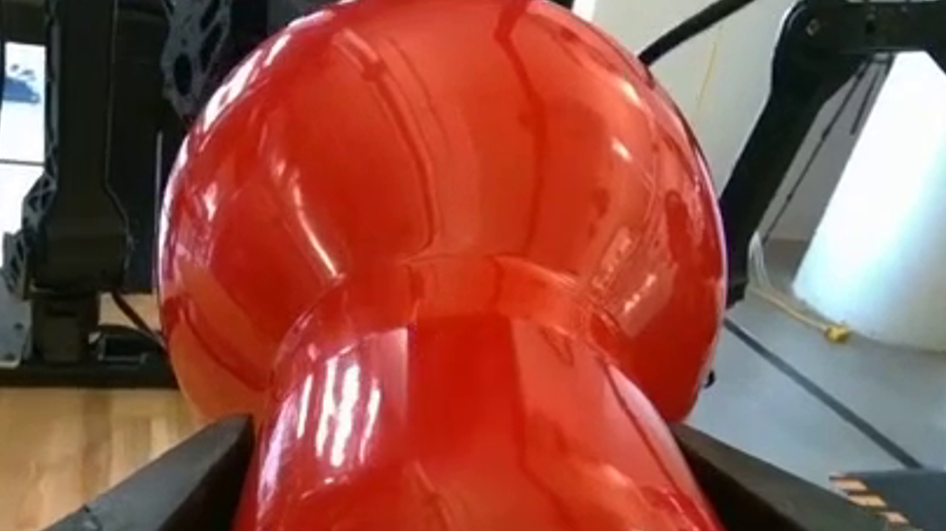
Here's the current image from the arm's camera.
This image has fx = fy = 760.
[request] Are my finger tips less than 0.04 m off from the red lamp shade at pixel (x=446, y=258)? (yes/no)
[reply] Yes.
